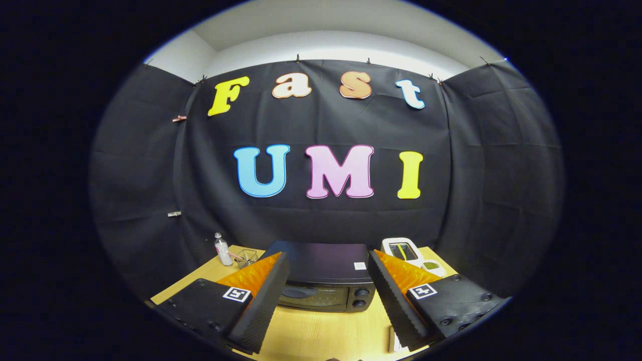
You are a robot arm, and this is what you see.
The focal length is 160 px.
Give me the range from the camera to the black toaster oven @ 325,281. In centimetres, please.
32.4 cm

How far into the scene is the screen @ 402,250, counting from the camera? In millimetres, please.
491 mm

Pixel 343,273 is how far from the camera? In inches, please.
13.9 in

